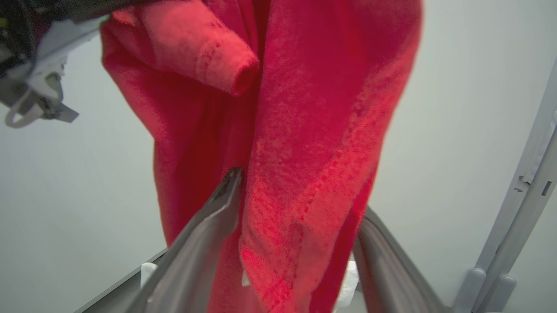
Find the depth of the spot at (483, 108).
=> 45.1 cm or so.
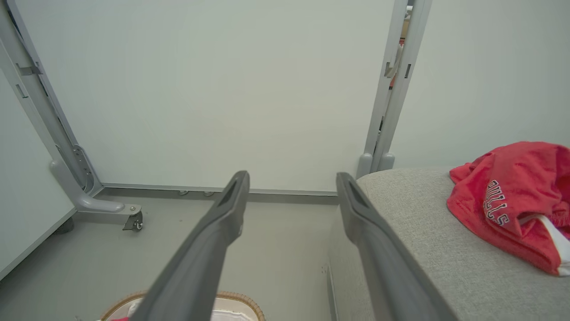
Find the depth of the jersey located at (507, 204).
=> 21.9 cm or so.
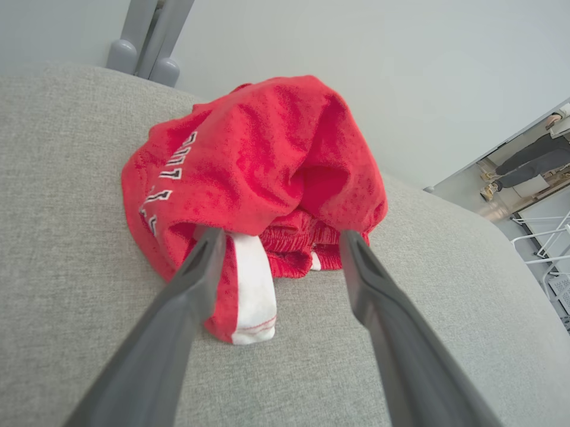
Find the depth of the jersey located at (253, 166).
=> 13.3 cm or so.
